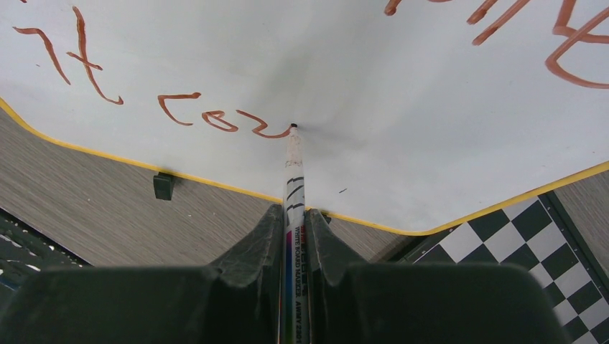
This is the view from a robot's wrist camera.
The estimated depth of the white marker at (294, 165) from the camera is 0.152 meters.
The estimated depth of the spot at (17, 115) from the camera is 0.219 meters.
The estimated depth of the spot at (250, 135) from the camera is 0.194 meters.
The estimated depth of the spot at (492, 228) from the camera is 0.321 meters.
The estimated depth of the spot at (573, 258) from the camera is 0.346 meters.
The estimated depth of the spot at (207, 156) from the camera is 0.229 meters.
